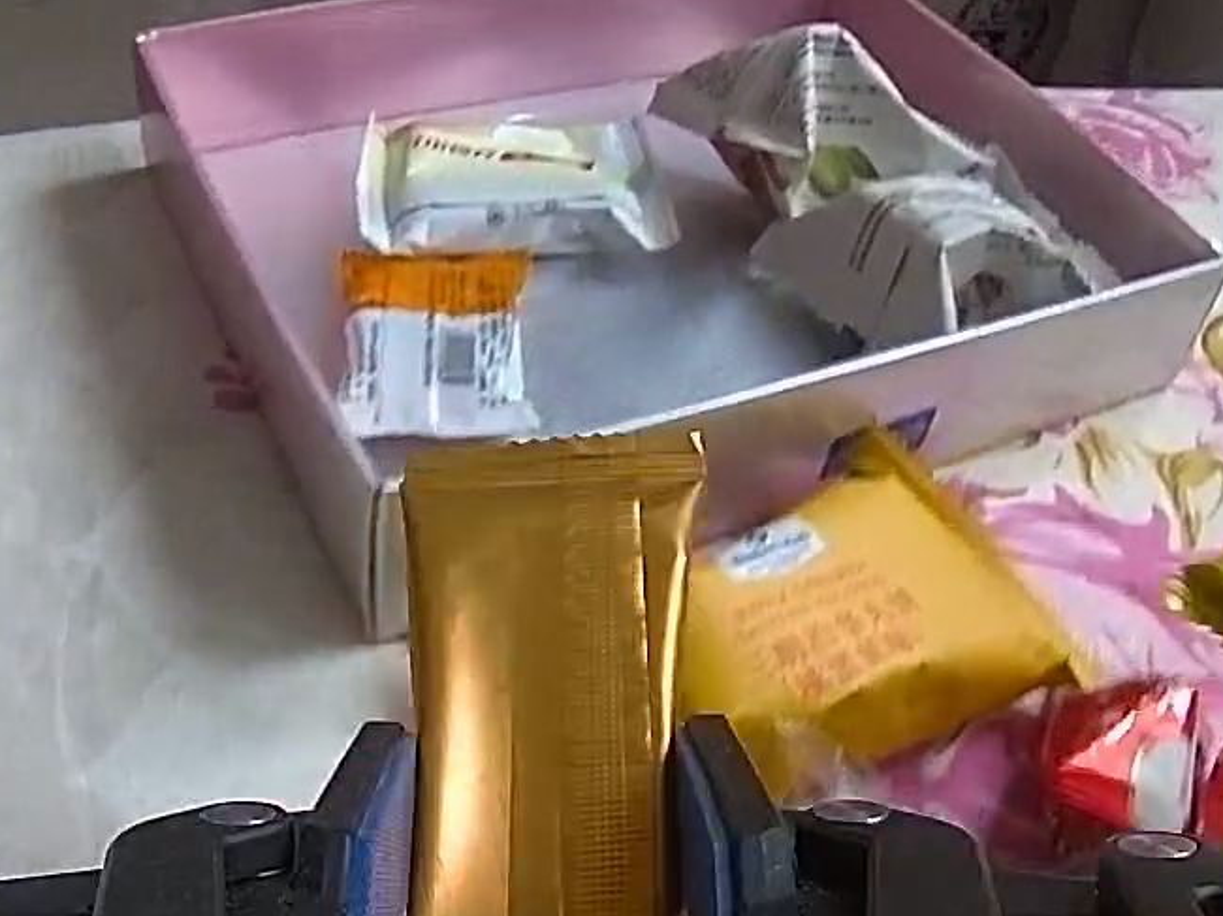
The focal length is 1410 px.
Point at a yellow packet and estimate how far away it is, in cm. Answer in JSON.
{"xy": [864, 619], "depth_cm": 26.0}
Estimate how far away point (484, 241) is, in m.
0.373
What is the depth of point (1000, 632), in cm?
27.0
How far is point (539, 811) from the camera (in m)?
0.126
